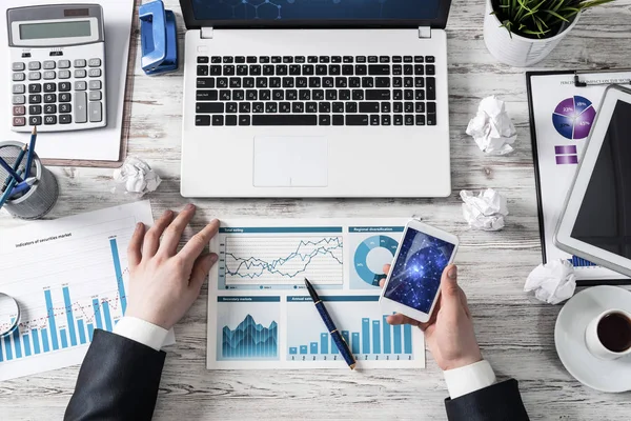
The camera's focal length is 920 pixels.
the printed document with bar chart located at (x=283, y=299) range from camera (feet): 4.1
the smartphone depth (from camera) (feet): 4.0
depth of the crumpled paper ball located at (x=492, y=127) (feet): 4.1
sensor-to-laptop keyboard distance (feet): 4.2
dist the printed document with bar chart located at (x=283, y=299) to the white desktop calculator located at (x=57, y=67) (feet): 1.5
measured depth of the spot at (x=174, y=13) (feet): 4.3
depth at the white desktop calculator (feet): 4.2
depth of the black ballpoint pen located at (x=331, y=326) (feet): 4.1
